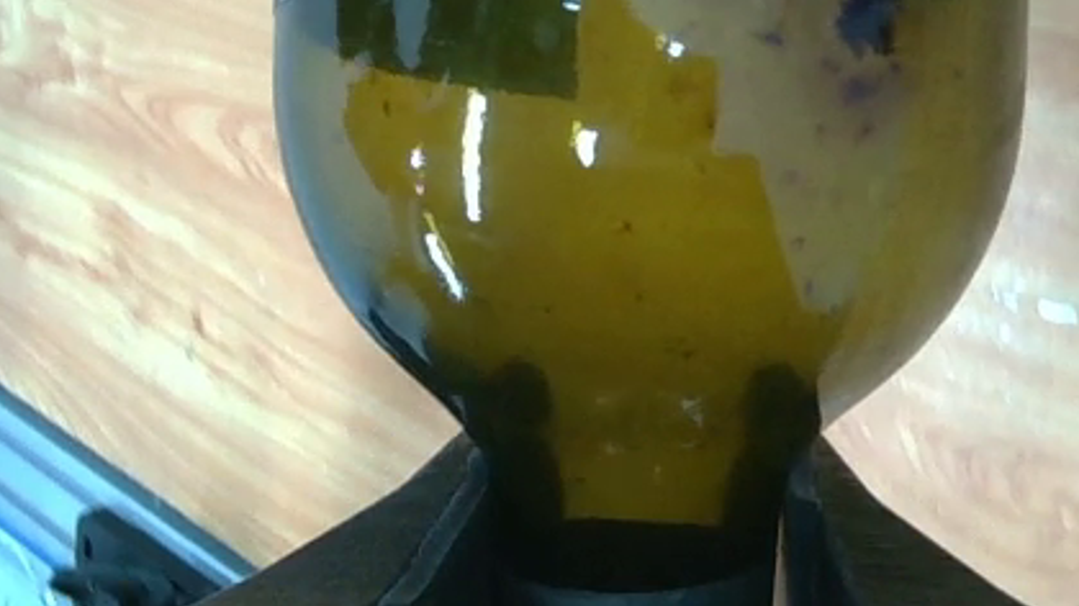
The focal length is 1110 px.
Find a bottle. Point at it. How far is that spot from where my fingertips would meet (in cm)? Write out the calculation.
Where the fingertips would meet: at (649, 431), depth: about 14.9 cm
Bottle: at (653, 16), depth: about 8.2 cm
Ahead = object depth - fingertip depth = 8.2 - 14.9 = -6.7 cm
Right of the fingertips: about 0.3 cm
Down from the fingertips: about -3.9 cm
Total distance = sqrt(ahead^2 + right^2 + down^2) = sqrt((-6.7)^2 + 0.3^2 + (-3.9)^2) = 7.8 cm
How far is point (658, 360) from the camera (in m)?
0.093
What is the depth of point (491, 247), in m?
0.090
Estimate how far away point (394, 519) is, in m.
0.101
